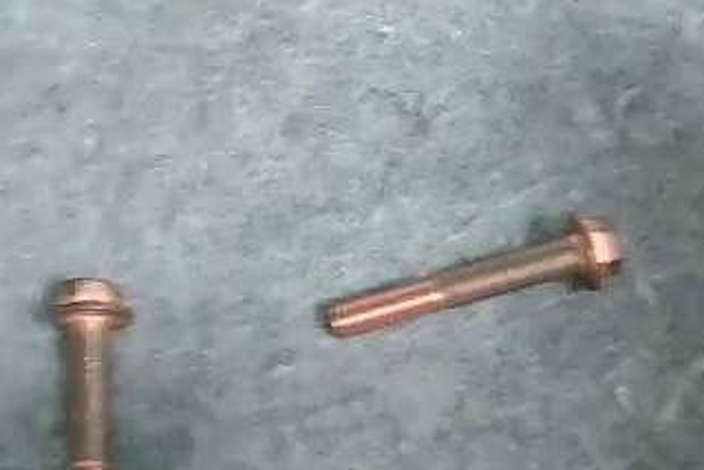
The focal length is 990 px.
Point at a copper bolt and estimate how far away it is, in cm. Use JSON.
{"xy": [475, 281], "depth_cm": 25.0}
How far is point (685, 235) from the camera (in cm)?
26.0
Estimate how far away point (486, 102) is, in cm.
27.4
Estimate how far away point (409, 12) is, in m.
0.284
